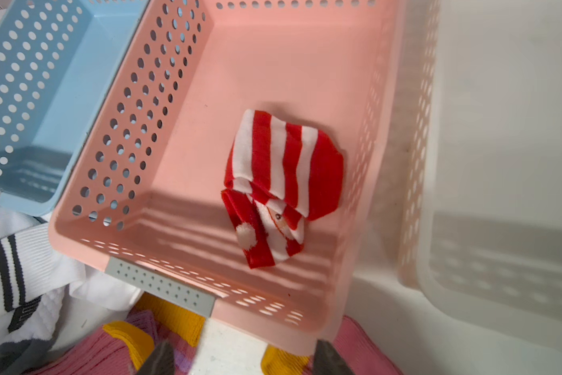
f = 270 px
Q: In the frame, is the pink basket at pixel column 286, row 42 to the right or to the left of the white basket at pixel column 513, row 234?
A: Left
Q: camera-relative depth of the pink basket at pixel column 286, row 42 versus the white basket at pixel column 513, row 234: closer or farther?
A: Farther
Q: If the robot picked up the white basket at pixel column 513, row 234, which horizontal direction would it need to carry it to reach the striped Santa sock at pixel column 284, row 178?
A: Left
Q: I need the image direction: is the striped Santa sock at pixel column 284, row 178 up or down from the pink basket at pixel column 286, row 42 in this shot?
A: Down
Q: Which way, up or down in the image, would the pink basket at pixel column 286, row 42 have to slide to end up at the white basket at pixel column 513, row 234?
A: Down
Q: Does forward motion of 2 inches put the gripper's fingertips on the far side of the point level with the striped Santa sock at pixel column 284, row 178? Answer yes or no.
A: No
